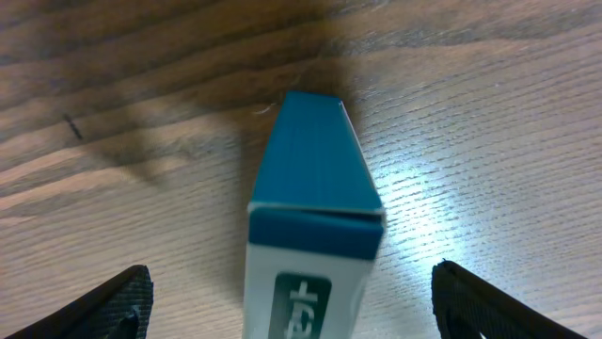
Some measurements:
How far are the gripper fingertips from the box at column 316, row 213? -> 0.058 metres
